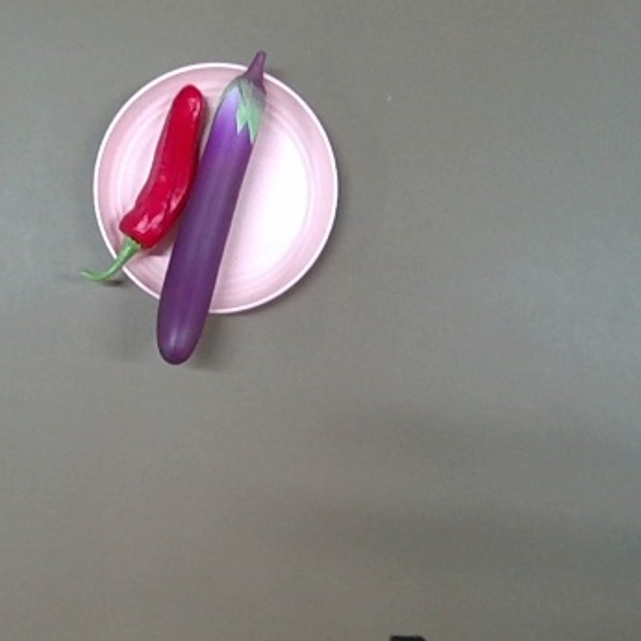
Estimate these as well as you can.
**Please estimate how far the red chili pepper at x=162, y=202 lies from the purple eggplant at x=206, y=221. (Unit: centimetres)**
4.1 cm

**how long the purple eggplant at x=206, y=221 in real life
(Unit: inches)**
9.4 in

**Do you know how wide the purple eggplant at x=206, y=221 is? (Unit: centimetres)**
3.6 cm

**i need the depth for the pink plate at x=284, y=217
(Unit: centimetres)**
59.8 cm

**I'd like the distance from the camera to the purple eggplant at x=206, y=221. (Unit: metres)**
0.552 m

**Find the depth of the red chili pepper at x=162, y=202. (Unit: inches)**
22.2 in

